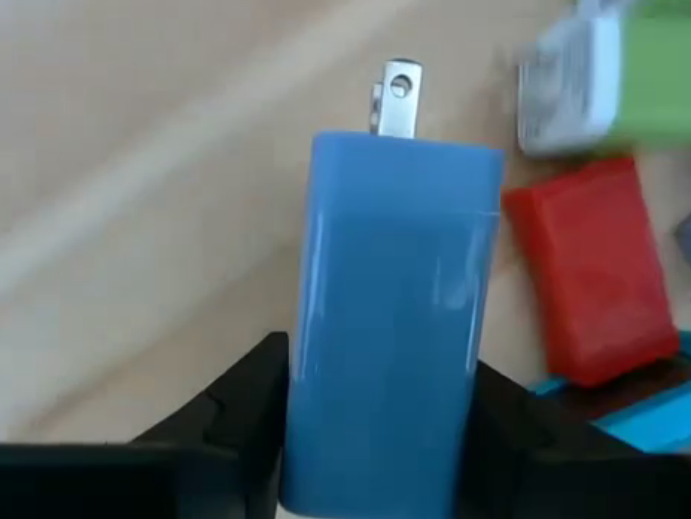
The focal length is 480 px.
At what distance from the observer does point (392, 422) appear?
2.76 inches

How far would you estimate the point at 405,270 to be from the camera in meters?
0.069

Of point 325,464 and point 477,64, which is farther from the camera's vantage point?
point 477,64

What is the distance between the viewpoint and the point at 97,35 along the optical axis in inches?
4.94

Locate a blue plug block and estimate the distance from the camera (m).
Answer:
[389, 316], 0.069 m

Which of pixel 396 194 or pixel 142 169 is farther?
pixel 142 169

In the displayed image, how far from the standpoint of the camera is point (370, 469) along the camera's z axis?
2.76 inches

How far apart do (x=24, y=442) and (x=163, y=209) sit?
0.251 feet

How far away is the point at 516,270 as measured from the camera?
0.521 feet

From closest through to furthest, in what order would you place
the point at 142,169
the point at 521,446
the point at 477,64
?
the point at 521,446, the point at 142,169, the point at 477,64

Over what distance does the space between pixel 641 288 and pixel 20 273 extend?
0.180 metres

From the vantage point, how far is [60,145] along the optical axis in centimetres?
12.5

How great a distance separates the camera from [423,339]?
2.75 inches

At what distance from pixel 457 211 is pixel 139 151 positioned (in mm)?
98

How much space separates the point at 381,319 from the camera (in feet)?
0.227

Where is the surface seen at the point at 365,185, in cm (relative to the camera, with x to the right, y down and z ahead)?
(0.3, -1.0, 6.8)

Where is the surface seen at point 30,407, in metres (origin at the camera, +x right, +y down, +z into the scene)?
(-0.089, 0.042, 0.127)

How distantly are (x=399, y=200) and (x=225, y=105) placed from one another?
0.283 ft
